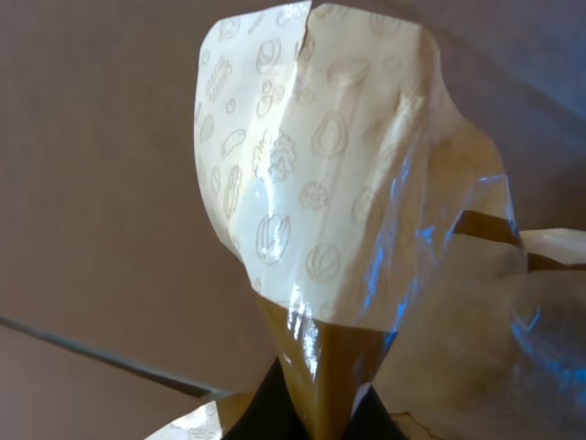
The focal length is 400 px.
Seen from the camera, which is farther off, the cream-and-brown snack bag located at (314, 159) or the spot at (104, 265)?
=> spot at (104, 265)
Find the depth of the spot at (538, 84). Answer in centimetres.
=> 15.5
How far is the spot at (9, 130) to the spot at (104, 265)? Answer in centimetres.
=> 15.0
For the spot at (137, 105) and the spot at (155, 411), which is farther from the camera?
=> spot at (155, 411)
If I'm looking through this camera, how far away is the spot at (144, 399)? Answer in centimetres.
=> 71.3
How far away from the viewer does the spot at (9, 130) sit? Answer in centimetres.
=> 25.6
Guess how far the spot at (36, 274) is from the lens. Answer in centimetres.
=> 41.6
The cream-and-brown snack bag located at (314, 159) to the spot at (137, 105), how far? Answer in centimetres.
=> 17.6
